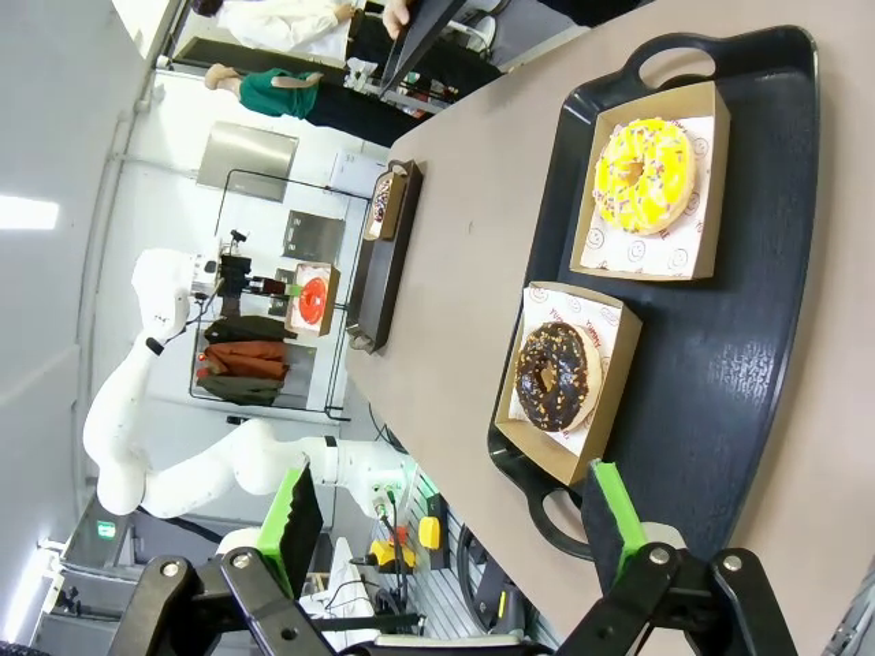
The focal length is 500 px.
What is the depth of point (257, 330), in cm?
406.7
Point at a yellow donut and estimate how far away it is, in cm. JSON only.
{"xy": [645, 167], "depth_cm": 32.0}
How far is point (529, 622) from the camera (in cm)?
60.8
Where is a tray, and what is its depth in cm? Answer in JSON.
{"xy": [715, 345], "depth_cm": 29.3}
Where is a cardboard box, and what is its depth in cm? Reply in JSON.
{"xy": [691, 101], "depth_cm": 30.4}
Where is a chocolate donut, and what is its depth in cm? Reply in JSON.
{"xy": [557, 383], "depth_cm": 39.4}
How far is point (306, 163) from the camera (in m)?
4.262
